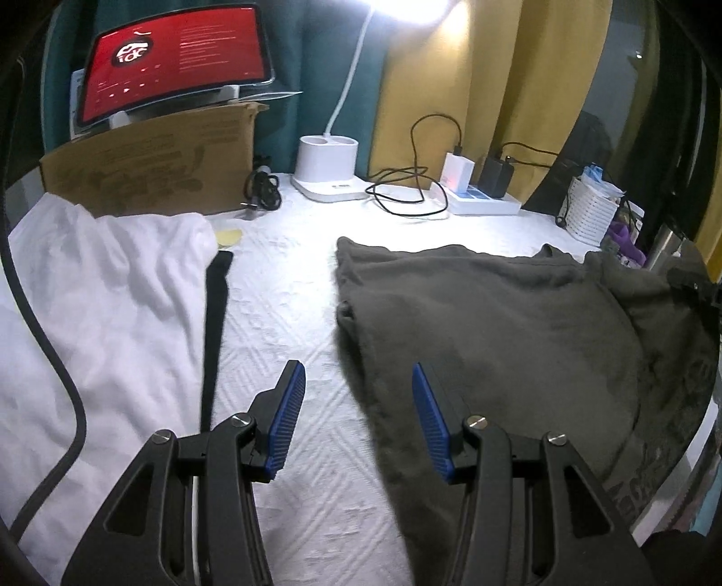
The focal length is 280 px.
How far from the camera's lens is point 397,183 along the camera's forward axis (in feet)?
1.44

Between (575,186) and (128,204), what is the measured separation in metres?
0.74

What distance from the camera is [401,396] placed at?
15.0 centimetres

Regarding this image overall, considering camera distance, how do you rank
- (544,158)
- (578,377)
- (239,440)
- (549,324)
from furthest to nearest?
(544,158) > (549,324) > (578,377) > (239,440)

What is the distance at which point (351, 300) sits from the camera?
19.0 centimetres

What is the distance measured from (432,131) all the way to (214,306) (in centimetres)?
38.6

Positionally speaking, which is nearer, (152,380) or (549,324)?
(152,380)

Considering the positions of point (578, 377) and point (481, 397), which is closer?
point (481, 397)

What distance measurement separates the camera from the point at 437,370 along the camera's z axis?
164 millimetres

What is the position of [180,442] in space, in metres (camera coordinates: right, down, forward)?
(-0.057, 0.046, 0.066)

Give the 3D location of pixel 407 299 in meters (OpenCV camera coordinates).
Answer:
(0.035, 0.001, 0.198)

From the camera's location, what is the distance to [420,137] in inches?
14.68

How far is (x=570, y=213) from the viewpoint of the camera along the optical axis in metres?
0.44

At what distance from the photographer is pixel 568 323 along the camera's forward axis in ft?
0.78

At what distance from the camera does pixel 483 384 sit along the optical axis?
160 mm

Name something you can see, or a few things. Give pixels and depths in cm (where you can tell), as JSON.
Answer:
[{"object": "dark grey garment", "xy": [497, 325], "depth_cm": 22.0}, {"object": "white bedcover", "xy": [289, 316], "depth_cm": 19.9}, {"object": "black strap", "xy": [215, 325], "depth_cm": 17.5}, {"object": "red screen", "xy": [176, 59]}, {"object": "power strip", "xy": [479, 199], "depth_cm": 39.5}, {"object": "cardboard box", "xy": [154, 167], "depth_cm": 20.7}]

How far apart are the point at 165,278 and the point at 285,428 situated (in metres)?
0.15

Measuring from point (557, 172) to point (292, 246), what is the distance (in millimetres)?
535
